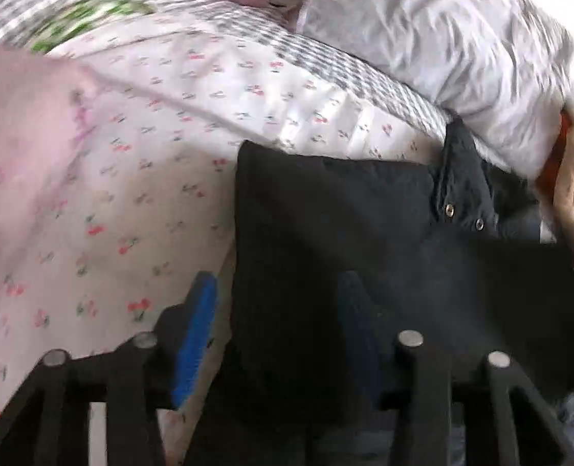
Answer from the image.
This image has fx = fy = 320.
**ok so the point at (366, 200) and the point at (355, 286), which one is further away from the camera in this shot**
the point at (366, 200)

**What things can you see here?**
I can see a dark garment, a pale sheet with a small red and pink print, some pink fabric, other patterned and light-coloured fabric, and black gripper parts.

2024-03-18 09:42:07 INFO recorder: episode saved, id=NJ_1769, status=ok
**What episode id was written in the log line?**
The episode id in the log line is NJ_1769.

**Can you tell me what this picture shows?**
A dark garment with small metal snaps or buttons lies on a pale printed sheet, with black gripper parts in the foreground.

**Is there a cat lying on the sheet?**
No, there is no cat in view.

